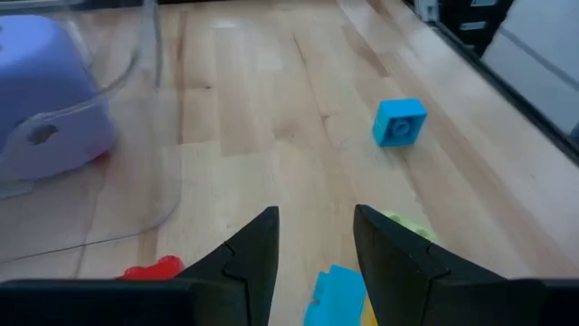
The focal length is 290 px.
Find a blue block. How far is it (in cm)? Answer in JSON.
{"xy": [336, 292], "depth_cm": 13.7}
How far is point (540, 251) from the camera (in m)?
0.183
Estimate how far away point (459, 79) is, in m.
0.303
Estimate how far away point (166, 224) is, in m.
0.192
